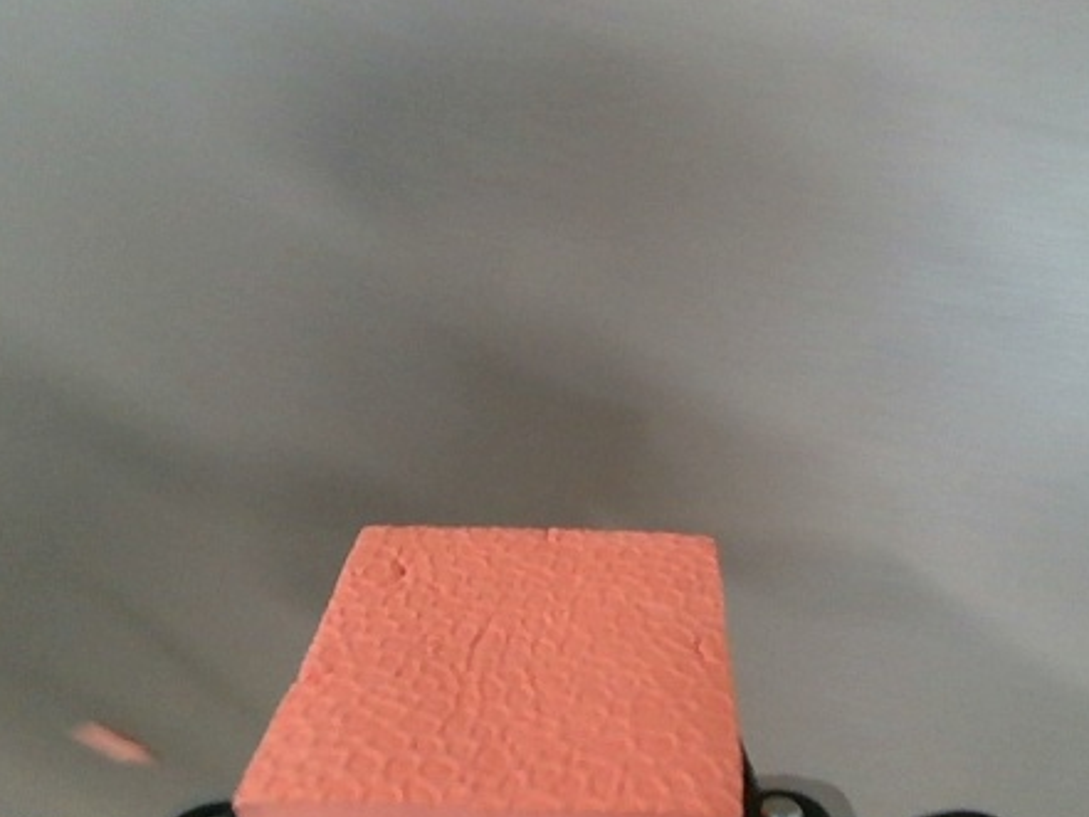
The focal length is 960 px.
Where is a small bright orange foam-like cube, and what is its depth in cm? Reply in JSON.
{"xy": [495, 781], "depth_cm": 10.9}
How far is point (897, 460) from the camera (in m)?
0.205
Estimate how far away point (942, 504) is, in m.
0.205
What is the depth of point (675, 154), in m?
0.202
